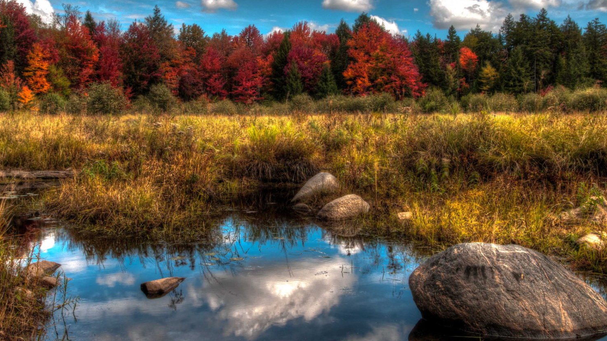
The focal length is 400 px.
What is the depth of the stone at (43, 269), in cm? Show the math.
Endpoints: (26, 272), (60, 265)
True size ≈ 32.6 cm
Size in pixels = √((60 − 26)² + (272 − 265)²) = 35 px
Distance from the camera = focal length × true size / size in pixels = 400 × 32.6 / 35 = 372.6 cm
